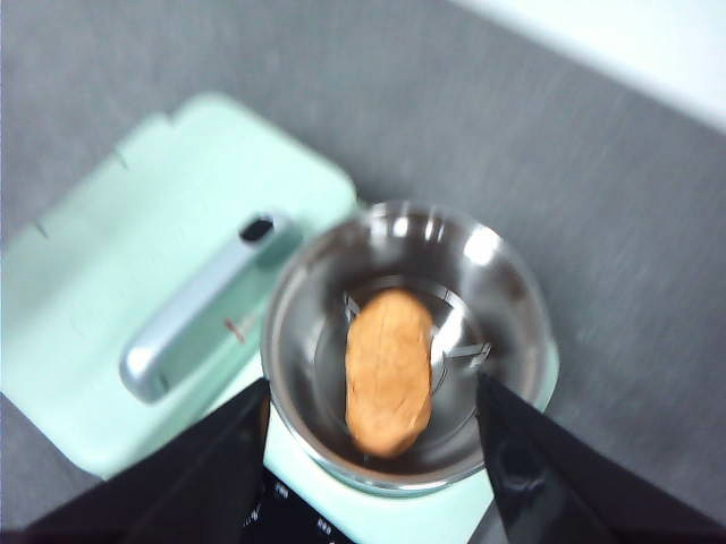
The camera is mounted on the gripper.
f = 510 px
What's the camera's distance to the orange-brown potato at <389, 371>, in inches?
The depth is 10.7 inches.

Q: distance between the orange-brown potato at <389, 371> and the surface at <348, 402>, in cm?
Close to 2.8 centimeters.

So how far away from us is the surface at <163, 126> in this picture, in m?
About 0.409 meters from the camera.

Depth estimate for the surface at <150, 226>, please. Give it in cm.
The depth is 36.5 centimeters.

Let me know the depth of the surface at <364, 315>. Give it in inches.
Somewhere near 11.5 inches.

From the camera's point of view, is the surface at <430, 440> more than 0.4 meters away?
no

